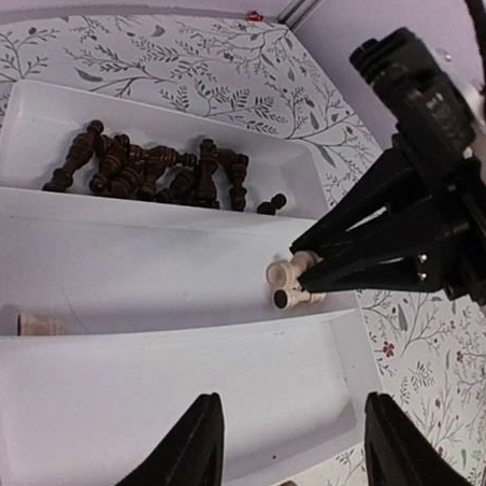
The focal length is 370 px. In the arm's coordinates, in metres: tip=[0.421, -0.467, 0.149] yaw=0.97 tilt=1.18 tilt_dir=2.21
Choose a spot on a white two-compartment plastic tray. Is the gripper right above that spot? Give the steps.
White two-compartment plastic tray: at (157, 289)
Going straight down, the gripper lands at: (148, 422)
Error right in the picture ≈ -0.007 m (as if seen from straight overhead; perspective puts the point's pixel right of the landing spot)
Error up in the picture ≈ 0.085 m
Picture right, in the arm's axes = (cos(yaw), sin(yaw)) = (cos(0.97), sin(0.97)) = (0.565, 0.825)
Picture up, in the arm's axes = (-sin(yaw), cos(yaw)) = (-0.825, 0.565)
Move = error right × picture right + error up × picture up = -0.007 × (0.565, 0.825) + 0.085 × (-0.825, 0.565) = (-0.074, 0.042) m
Goal = tip + move = (0.421, -0.467) + (-0.074, 0.042) = (0.347, -0.425) m
Length of the move = √((-0.074)² + 0.042²) = 0.085 m
Lined up (within 0.02 m)? 0.085 ≥ 0.02, so no
